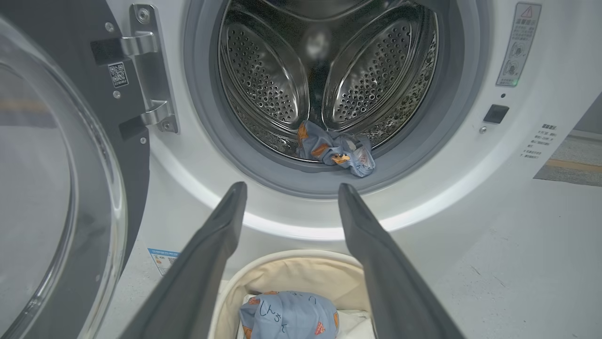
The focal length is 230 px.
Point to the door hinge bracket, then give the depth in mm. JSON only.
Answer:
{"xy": [150, 70], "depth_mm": 256}

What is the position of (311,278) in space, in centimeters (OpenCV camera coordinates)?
(2.0, 20.9, 42.9)

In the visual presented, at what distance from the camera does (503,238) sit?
0.744 metres

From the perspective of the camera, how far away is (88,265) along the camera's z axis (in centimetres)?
21.7

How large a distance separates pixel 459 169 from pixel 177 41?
1.287 ft

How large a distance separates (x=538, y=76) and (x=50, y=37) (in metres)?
0.441

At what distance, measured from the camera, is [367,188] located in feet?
1.176

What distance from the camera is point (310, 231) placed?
0.411 m

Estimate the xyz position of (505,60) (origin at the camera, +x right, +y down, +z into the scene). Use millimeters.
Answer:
(221, -114, 240)

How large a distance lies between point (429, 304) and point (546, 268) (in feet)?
3.229

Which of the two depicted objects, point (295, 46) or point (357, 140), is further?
point (295, 46)

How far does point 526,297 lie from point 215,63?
2.965ft

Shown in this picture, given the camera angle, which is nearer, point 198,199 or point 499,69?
point 499,69

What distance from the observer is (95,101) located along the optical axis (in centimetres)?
19.1

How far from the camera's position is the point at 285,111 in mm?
680

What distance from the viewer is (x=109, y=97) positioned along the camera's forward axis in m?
0.205

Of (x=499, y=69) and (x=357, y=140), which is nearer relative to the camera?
(x=499, y=69)

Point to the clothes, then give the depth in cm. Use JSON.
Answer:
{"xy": [336, 152], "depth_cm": 39.3}

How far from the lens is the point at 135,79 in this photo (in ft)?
0.777
